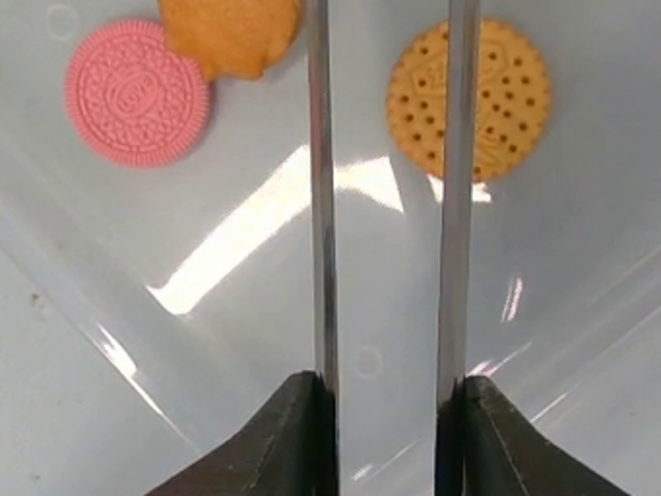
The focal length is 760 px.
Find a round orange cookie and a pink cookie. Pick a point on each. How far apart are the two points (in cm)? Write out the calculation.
Round orange cookie: at (229, 4), depth ≈ 21.6 cm
Pink cookie: at (136, 97), depth ≈ 23.0 cm
Gap in the image plane ≈ 3.9 cm
Depth gap = 23.0 - 21.6 = 1.4 cm
Straight-line distance = √(gap in the image plane² + depth gap²) = √(3.9² + 1.4²) = 4.1 cm
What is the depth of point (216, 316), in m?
0.25
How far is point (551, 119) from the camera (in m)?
0.23
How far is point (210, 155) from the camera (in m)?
0.24
